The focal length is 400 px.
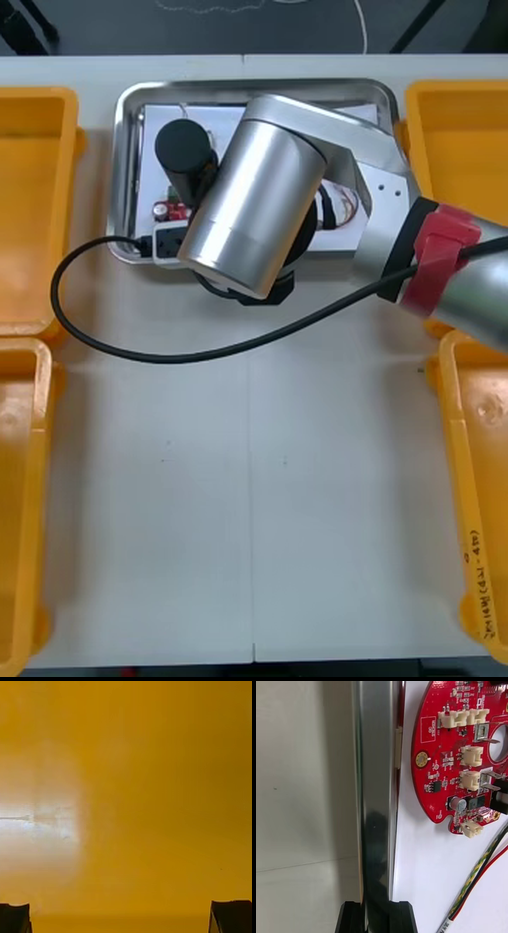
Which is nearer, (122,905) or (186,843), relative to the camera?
(186,843)

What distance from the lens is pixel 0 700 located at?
22.3cm

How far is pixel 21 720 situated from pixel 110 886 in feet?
0.46

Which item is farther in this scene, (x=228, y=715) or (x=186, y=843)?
(x=186, y=843)

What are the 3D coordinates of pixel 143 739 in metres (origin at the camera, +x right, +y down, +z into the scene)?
(0.011, -0.041, 0.239)

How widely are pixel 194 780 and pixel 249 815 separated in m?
0.05

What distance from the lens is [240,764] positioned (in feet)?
0.82

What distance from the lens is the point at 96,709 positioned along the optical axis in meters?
0.23

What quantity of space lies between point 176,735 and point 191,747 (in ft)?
0.04

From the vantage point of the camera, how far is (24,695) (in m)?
0.22

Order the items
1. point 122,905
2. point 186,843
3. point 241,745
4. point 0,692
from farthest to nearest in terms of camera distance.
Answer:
point 122,905, point 186,843, point 241,745, point 0,692

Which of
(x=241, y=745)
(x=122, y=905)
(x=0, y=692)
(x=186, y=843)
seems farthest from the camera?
(x=122, y=905)

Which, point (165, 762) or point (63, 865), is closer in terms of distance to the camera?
point (165, 762)

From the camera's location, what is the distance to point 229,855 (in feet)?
0.96

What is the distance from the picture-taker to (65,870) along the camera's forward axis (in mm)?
297

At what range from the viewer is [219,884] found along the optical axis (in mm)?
309

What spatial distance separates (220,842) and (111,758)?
0.10m

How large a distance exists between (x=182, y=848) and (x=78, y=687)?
13.5cm

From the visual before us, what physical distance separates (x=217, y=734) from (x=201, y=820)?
0.210 feet

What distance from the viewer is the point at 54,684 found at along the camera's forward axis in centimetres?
21.8

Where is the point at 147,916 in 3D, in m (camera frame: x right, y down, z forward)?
(0.017, 0.081, 0.325)

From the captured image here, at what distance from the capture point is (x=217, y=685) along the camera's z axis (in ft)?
0.72

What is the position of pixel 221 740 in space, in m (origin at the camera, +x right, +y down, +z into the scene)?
(0.058, -0.040, 0.241)
